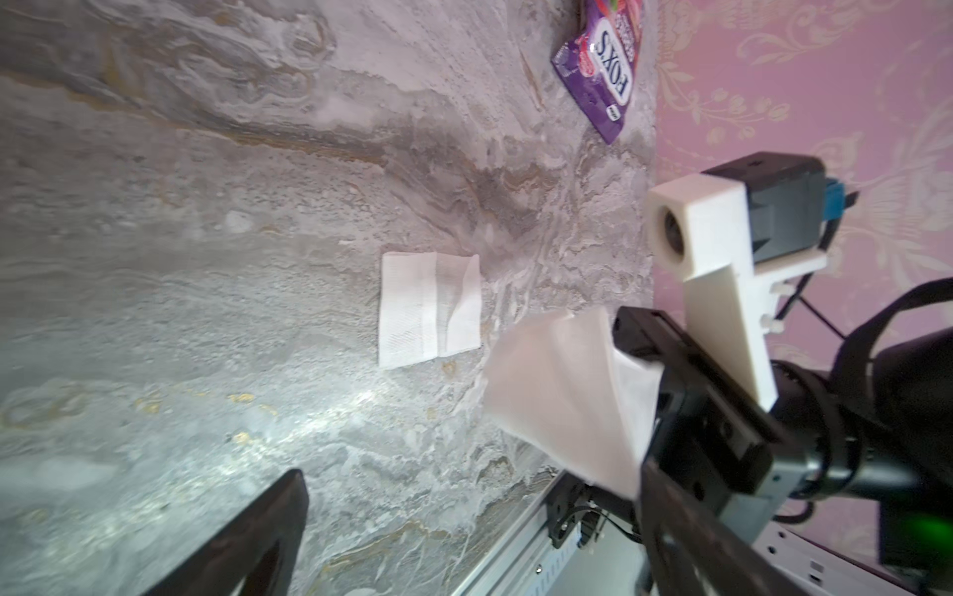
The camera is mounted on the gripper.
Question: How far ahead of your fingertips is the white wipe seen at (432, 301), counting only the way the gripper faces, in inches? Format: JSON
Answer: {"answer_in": 6.0}

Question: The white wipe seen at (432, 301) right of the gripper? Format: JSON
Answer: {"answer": false}

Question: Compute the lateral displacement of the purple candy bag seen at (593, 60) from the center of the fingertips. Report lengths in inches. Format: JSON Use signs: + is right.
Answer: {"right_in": 4.7}

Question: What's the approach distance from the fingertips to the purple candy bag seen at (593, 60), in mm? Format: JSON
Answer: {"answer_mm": 324}

